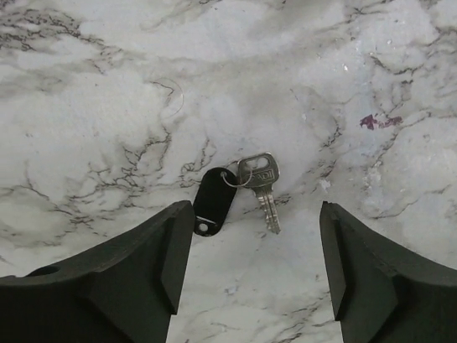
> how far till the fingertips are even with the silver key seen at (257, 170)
1.9 inches
